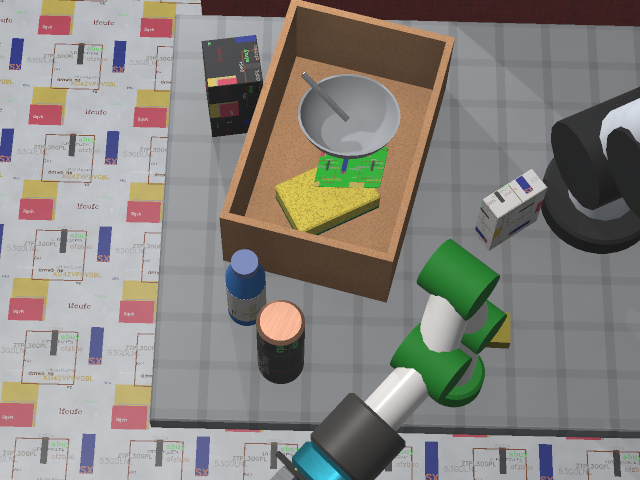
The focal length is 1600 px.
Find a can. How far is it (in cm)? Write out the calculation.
Position in the image: (280, 341)
Endpoints: (257, 342), (304, 342)
Apparent span = 304 − 257 = 47 px
True span ≈ 5.1 cm
Distance from the camera = focal length × true span ÷ apparent span = 1600 × 5.1 ÷ 47 = 173.6 cm
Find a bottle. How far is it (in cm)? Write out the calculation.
Position in the image: (245, 287)
Endpoints: (226, 287), (265, 287)
Apparent span = 265 − 226 = 39 px
True span ≈ 4.3 cm
Distance from the camera = focal length × true span ÷ apparent span = 1600 × 4.3 ÷ 39 = 176.4 cm
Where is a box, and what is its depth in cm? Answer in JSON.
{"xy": [510, 209], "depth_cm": 183.3}
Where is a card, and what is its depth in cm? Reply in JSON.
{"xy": [351, 171], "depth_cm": 189.5}
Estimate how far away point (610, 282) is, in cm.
189.9
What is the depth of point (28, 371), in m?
2.676
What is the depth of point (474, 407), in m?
1.832
